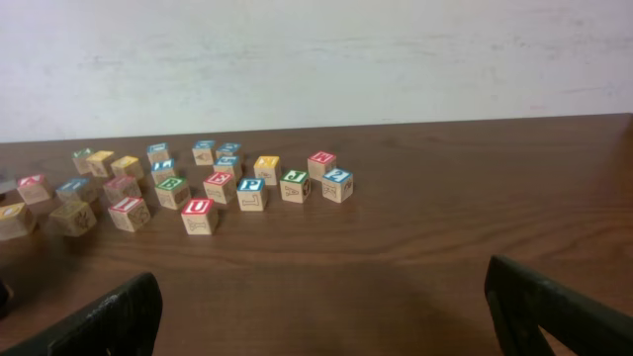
> Compared to 0.017 m, is the block @ [199, 214] wider?
yes
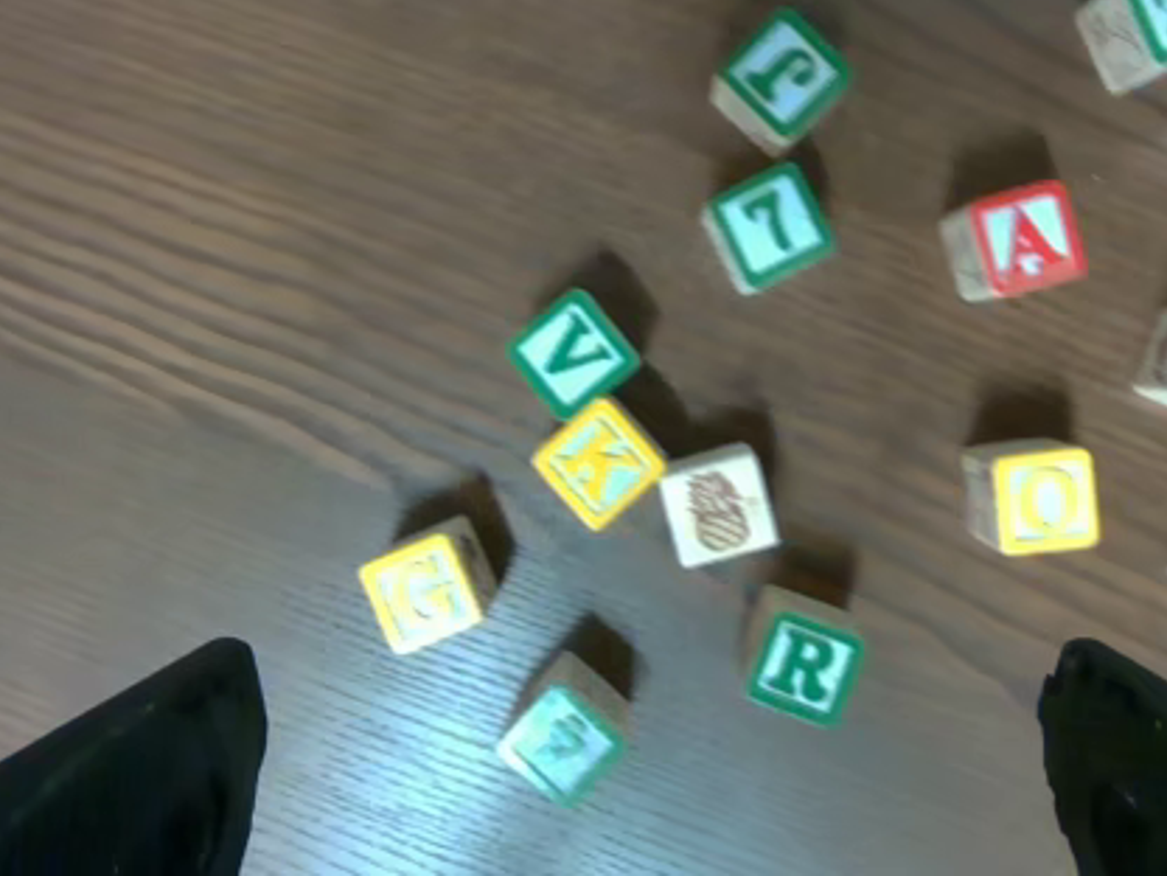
> Compared to 0.07 m, is the yellow cube @ [598, 464] wider?
no
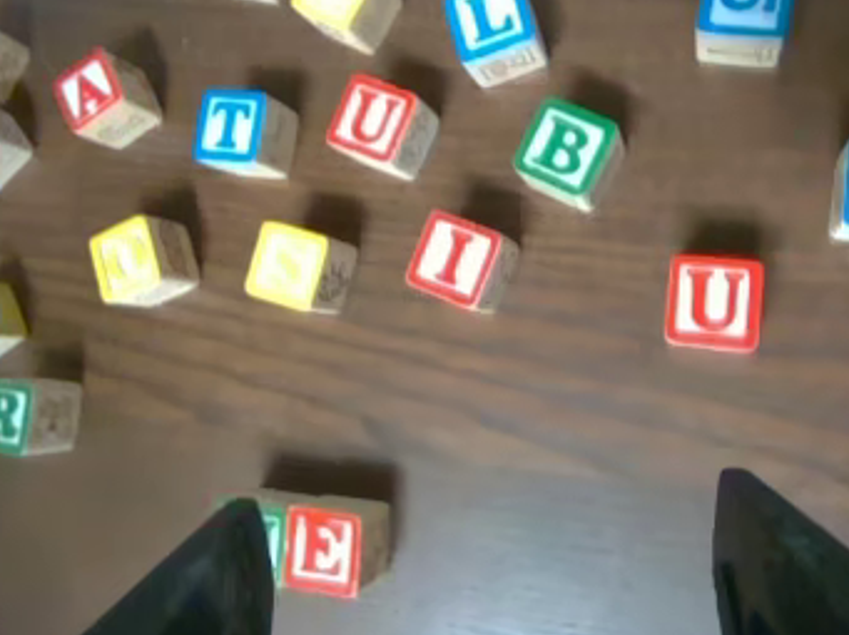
> Compared to 0.05 m, is the red-edged cube @ [715, 282] wider?
no
